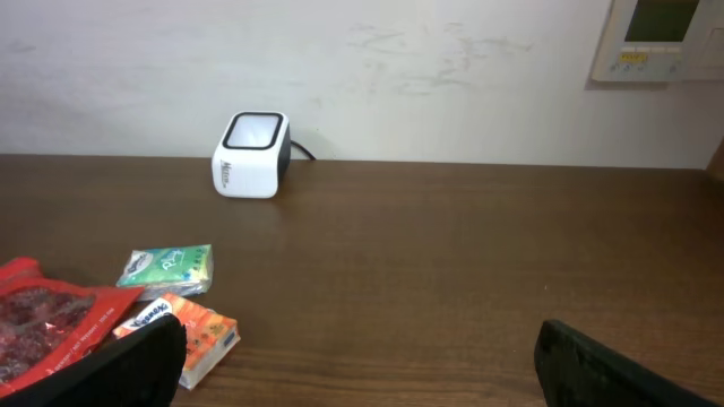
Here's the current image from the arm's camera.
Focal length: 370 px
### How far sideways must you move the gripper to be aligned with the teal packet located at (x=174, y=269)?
16.9 centimetres to the left

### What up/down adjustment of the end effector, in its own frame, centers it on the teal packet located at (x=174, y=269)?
12.3 centimetres down

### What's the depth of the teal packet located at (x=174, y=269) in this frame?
approximately 33.3 centimetres

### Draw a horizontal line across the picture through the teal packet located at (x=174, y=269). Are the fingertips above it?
no

